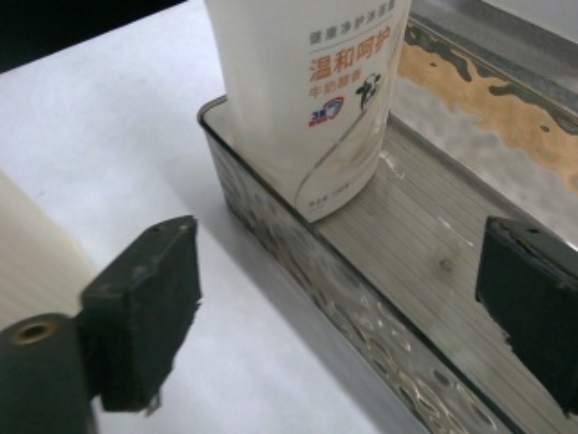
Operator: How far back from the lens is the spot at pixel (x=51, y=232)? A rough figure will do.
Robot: 20 cm
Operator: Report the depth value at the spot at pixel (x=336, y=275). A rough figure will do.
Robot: 17 cm
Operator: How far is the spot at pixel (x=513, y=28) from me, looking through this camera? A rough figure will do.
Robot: 140 cm
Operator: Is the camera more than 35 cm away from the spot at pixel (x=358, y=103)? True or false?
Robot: false
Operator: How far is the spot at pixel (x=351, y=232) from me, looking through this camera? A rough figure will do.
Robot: 25 cm
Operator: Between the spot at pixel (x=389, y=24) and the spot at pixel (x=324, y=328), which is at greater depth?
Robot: the spot at pixel (x=324, y=328)
